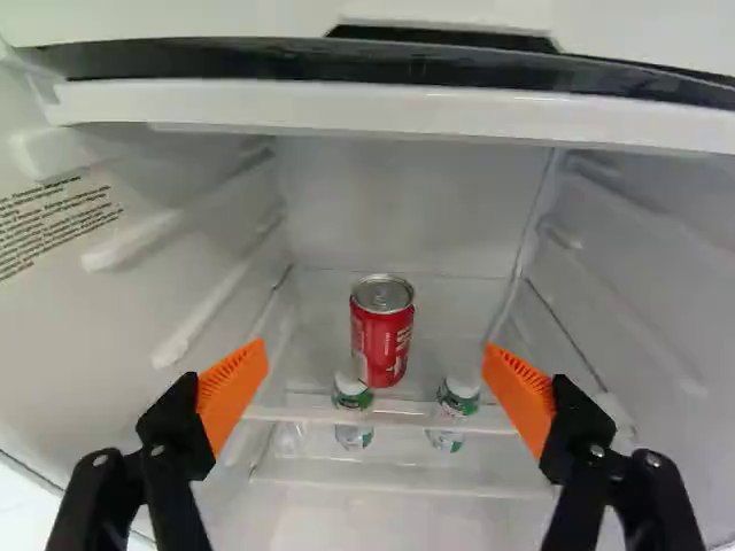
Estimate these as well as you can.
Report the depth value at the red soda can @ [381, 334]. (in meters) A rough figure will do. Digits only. 0.24
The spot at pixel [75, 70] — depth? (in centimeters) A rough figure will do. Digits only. 11
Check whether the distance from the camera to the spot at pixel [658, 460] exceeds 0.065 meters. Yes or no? yes
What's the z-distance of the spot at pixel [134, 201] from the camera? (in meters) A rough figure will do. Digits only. 0.17
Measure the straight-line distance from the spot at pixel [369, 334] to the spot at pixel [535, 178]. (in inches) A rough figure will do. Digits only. 12
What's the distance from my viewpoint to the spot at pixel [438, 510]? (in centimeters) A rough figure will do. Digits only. 48
